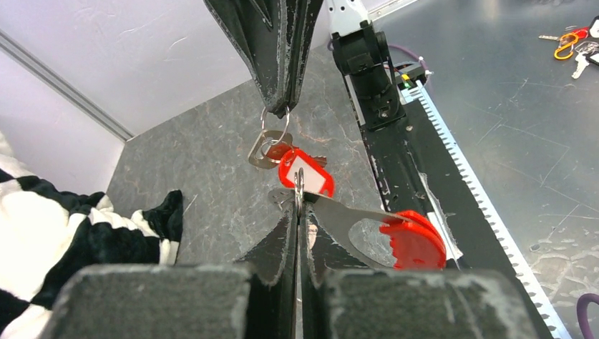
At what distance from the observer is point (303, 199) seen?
14.1cm

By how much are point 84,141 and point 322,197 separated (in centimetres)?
97.5

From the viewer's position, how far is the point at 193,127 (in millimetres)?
843

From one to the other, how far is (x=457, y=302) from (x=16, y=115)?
100.1cm

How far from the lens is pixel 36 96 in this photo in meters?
0.799

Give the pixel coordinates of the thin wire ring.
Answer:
(276, 129)

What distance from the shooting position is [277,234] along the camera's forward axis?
103 mm

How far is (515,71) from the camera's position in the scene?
491 millimetres

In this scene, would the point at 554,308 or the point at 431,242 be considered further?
the point at 554,308

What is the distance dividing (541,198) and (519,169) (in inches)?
1.84

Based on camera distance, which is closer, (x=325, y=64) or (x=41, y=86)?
(x=325, y=64)

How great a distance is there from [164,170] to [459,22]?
74.6 cm

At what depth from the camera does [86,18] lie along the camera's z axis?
75.2cm

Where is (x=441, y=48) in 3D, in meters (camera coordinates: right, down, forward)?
(0.277, -0.237, 0.598)

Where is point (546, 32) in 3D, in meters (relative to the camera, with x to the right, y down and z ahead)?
(0.412, -0.229, 0.507)

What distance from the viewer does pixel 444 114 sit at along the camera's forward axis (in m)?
0.503

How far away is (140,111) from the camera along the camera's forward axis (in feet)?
3.133

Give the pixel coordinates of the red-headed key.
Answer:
(306, 173)

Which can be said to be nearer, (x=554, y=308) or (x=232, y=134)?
(x=554, y=308)
